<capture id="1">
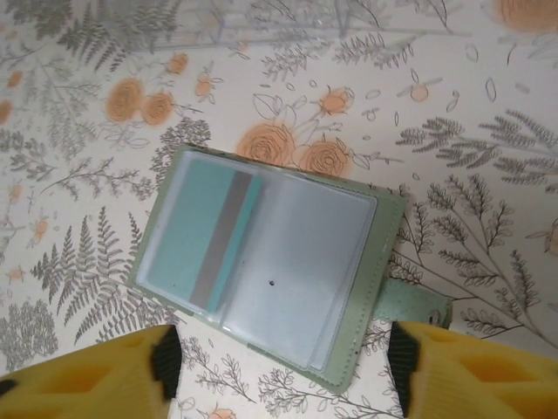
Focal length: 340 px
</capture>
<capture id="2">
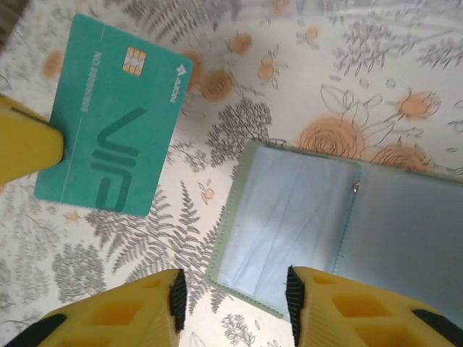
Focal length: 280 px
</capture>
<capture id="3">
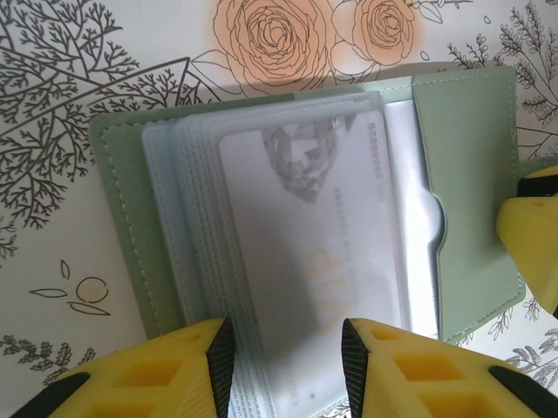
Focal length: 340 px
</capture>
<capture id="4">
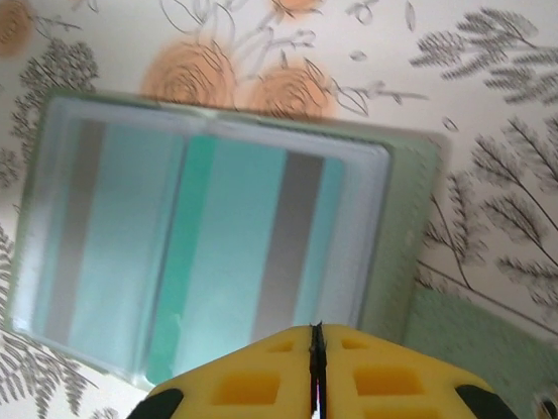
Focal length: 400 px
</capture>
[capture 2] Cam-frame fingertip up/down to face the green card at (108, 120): up
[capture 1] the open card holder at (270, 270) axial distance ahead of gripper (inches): 3.6
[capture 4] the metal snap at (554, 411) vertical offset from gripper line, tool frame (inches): 1.0 down
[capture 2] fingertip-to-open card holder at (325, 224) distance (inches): 3.5
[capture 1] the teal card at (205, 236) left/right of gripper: left
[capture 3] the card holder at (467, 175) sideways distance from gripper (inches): 2.8 right
